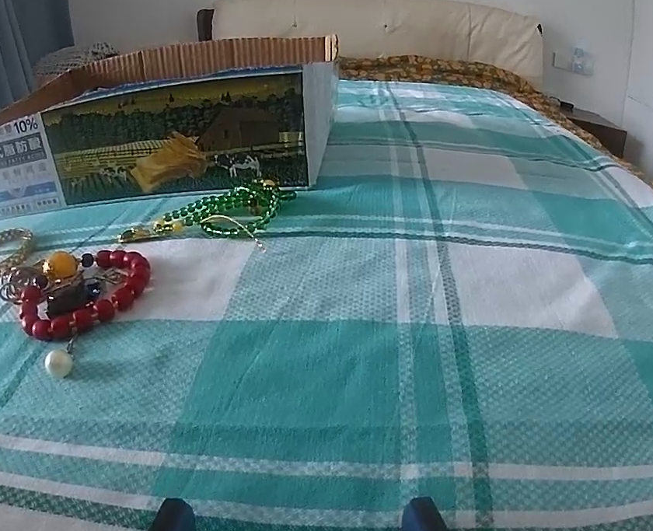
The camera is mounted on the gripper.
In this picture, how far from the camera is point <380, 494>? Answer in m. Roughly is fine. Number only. 0.12
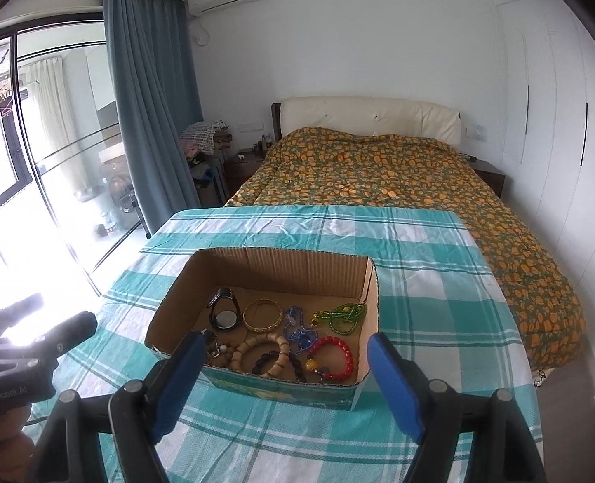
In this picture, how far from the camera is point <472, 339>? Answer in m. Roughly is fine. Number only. 0.31
